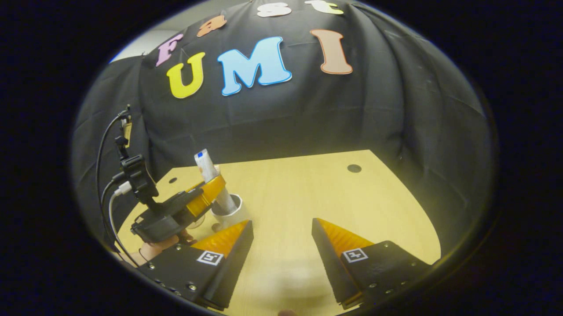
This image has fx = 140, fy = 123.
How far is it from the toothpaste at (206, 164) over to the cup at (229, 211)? 116 mm
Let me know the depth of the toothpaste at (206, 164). 214 mm
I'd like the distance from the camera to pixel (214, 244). 87 mm
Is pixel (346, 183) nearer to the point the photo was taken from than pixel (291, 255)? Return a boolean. false
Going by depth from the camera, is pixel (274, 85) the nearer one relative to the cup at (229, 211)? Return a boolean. false
